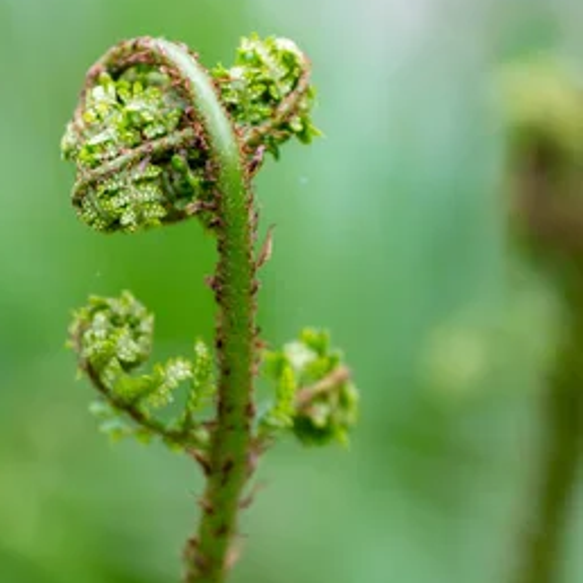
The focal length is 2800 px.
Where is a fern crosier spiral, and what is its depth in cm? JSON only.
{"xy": [168, 132], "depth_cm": 35.8}
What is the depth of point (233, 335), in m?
0.365
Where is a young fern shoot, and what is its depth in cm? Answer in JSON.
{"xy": [209, 419], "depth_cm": 38.1}
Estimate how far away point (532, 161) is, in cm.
55.5
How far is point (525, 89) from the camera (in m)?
0.552
